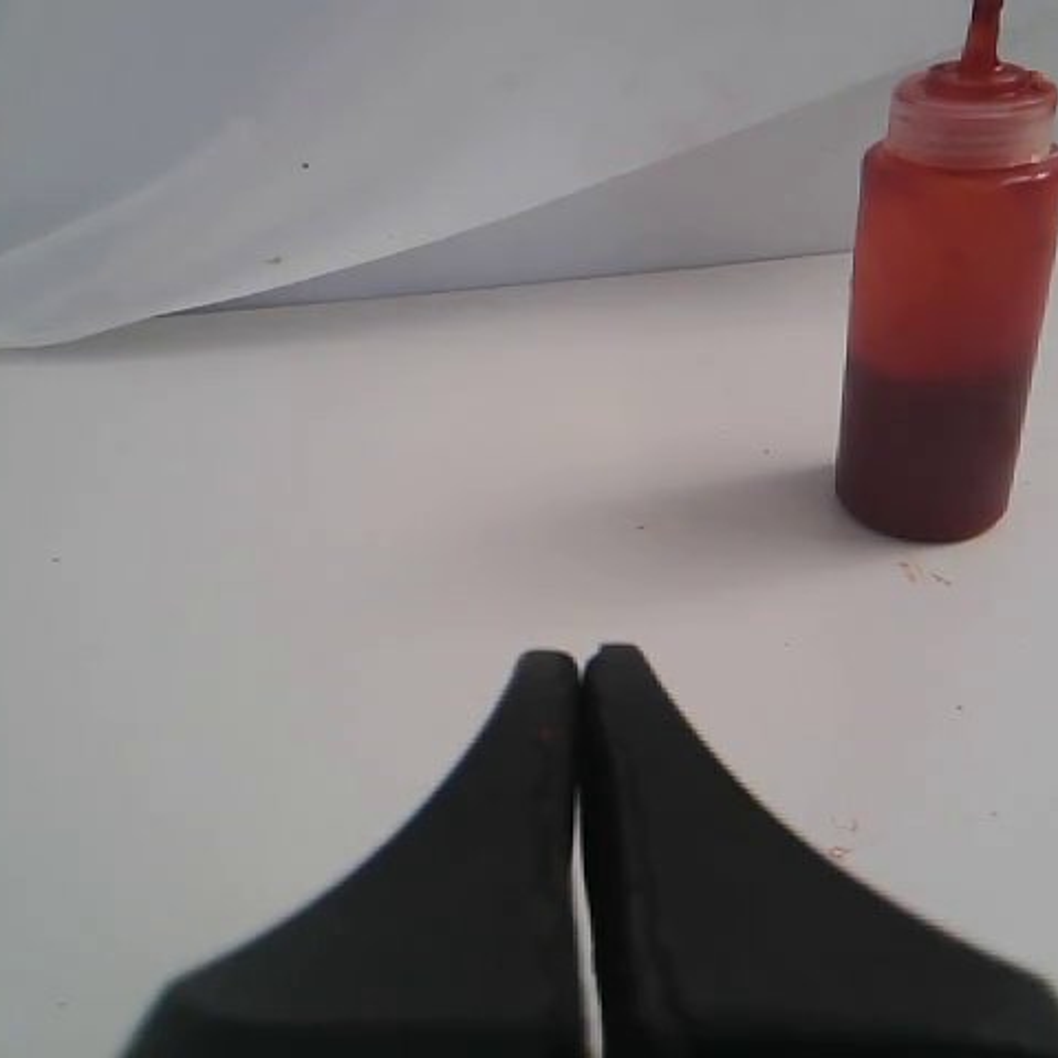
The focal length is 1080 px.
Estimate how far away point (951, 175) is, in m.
0.380
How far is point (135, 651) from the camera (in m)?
0.428
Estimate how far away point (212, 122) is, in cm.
61.1
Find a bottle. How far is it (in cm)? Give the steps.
Location: (948, 331)
Endpoints: (853, 251), (1048, 288)
Span in pixels = √((1048 - 853)² + (288 - 251)²) = 198 px
True span ≈ 7.2 cm
Distance from the camera = focal length × true span / span in pixels = 1080 × 7.2 / 198 = 39.3 cm
